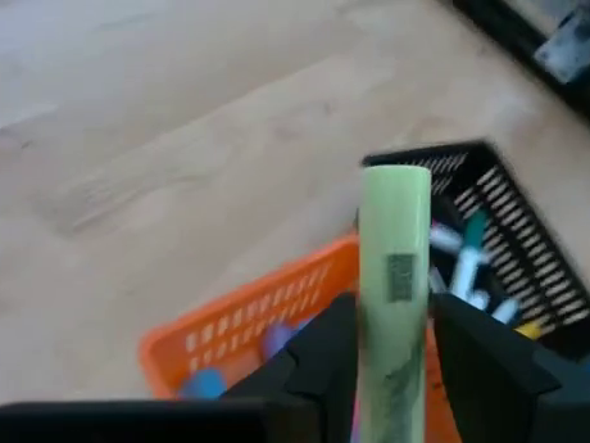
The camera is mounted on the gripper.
What vertical jog, in the gripper's frame, puts the fingertips in line with the light green marker near column 391, row 275? To line the gripper up with the light green marker near column 391, row 275 in its own frame, it must move 1.4 cm up.
Find the distance between the light green marker near column 391, row 275 and the camera. The light green marker near column 391, row 275 is at a depth of 9.5 cm.
